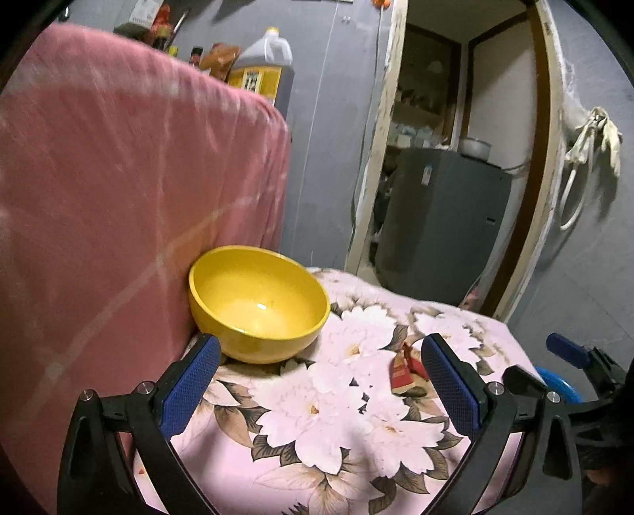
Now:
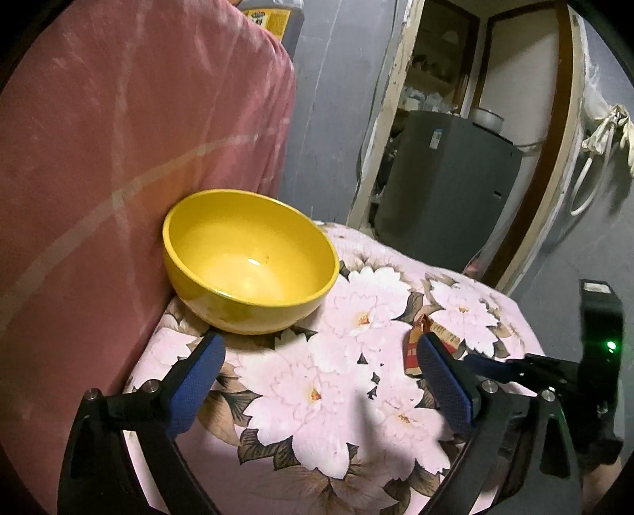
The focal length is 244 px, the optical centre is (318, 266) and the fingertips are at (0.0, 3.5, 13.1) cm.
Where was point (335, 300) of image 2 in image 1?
[330, 335]
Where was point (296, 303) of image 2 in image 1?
[296, 337]
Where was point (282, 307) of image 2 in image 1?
[285, 340]
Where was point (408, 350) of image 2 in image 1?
[393, 373]
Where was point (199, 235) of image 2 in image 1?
[217, 284]
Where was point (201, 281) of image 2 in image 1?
[220, 320]
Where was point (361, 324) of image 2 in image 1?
[353, 354]
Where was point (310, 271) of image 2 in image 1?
[307, 311]
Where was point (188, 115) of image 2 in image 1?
[204, 189]
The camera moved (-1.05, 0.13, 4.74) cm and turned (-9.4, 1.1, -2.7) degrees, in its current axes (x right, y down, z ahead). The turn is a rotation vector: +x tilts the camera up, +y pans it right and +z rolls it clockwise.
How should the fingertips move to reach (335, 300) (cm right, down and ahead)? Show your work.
Match in image 1: (330, 335)
Lens distortion: small
Without the rotation = (330, 335) rotated by (9.4, -1.1, 2.7) degrees = (323, 294)
Disparity in x = 323 - 335 = -12 px
Pixels from centre = 323 - 318 = 5 px
Depth = (focal length × move right - pixels from centre × move ahead) / disparity = (244 × (-1.05) - 5 × 4.74) / (-12) = (-256.2 - 23.7) / (-12) = -279.9 / (-12) = 23.3 cm
Right of the camera = (x - centre x) × depth / focal length = (335 - 318) × 23.3 / 244 = 1.6 cm
Down from the camera = (y - centre y) × depth / focal length = (300 - 266) × 23.3 / 244 = 3.2 cm
Offset = (right, down, depth) - fingertips = (1.6, 3.2, 23.3) - (0.0, 3.5, 13.1) = (1.6, -0.3, 10.2) cm
Between the fingers? no
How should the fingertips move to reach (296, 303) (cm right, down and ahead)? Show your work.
Match in image 1: (296, 337)
Lens distortion: small
Without the rotation = (296, 337) rotated by (9.4, -1.1, 2.7) degrees = (290, 294)
Disparity in y = 294 - 303 = -9 px, too small to triangulate
Depth ≈ 14.3 cm
Right of the camera = (x - centre x) × depth / focal length = (296 - 318) × 14.3 / 244 = -1.3 cm
Down from the camera = (y - centre y) × depth / focal length = (303 - 266) × 14.3 / 244 = 2.2 cm
Offset = (right, down, depth) - fingertips = (-1.3, 2.2, 14.3) - (0.0, 3.5, 13.1) = (-1.3, -1.3, 1.2) cm
Between the fingers? no
